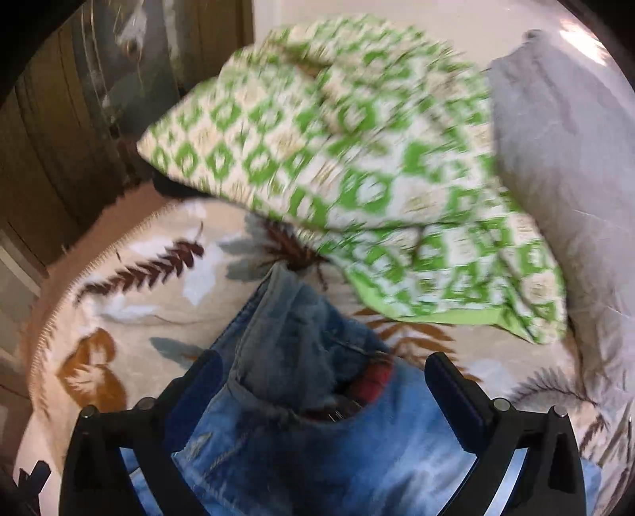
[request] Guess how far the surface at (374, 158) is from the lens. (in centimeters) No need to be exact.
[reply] 19
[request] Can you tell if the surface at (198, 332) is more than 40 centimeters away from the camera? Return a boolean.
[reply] False
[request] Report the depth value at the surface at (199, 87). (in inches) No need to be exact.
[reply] 10
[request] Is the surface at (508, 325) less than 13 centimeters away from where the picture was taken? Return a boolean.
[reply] False
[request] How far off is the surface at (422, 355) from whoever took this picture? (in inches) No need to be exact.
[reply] 8
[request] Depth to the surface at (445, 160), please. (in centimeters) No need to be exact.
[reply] 19
